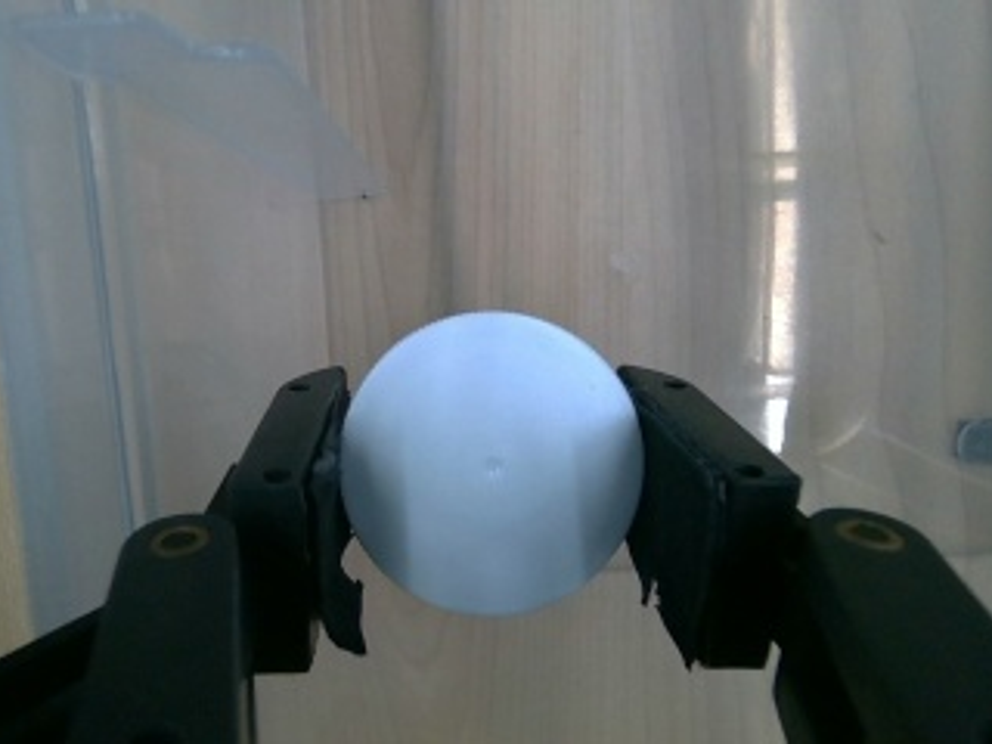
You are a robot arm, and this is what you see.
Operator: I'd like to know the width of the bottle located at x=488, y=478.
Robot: about 3.6 cm
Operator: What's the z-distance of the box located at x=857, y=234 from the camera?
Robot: about 14.8 cm
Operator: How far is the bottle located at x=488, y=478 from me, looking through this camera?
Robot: about 7.7 cm
